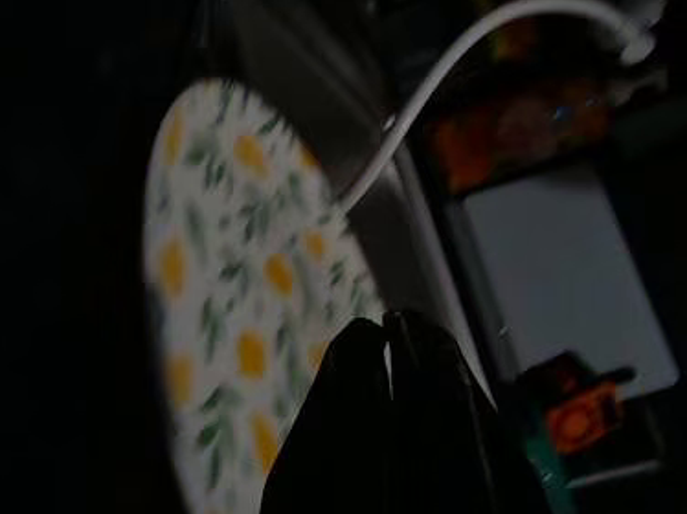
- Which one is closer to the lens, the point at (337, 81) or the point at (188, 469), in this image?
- the point at (188, 469)
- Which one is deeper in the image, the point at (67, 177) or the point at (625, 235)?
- the point at (625, 235)
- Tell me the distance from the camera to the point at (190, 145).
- around 0.217 meters
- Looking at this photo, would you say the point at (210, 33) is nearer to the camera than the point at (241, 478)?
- no
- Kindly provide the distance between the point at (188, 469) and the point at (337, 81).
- around 0.541 meters
